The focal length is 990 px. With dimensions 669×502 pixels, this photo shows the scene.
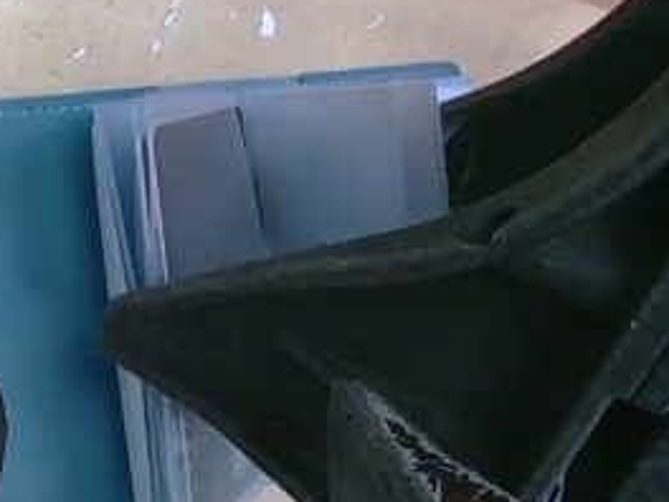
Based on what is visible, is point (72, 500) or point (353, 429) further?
point (72, 500)

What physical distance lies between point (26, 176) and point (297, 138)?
0.188 ft

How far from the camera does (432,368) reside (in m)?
0.160

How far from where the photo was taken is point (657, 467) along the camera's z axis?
6.12 inches

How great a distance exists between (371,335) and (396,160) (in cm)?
5.0

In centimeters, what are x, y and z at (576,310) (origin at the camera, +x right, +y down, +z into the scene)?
(3.4, 0.8, 14.5)

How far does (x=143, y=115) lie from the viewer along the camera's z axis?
182mm

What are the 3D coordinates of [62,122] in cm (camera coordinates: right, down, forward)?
(-5.8, -2.7, 20.3)

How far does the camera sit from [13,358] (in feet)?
0.660

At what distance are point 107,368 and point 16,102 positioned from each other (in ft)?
0.202

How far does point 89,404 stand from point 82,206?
1.73 inches

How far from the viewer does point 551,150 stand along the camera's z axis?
0.692 feet

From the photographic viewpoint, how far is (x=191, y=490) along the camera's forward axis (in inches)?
7.72

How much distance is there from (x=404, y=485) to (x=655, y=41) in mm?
129

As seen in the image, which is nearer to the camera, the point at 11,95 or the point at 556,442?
the point at 556,442

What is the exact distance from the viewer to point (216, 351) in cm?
17.4

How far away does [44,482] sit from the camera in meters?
0.210

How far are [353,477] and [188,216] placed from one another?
0.080 meters

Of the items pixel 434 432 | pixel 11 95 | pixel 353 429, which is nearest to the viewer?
pixel 353 429

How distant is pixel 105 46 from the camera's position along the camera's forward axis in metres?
0.218

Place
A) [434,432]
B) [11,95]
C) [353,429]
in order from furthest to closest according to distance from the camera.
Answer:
[11,95] > [434,432] > [353,429]

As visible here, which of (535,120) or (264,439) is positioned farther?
(535,120)

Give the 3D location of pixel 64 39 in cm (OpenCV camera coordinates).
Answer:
(-5.9, -4.7, 21.1)
